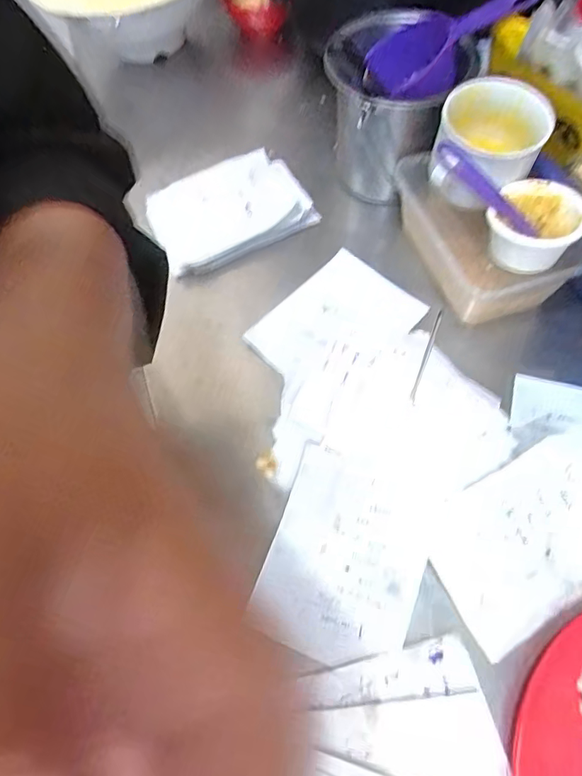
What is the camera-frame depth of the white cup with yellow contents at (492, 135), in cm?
42.0
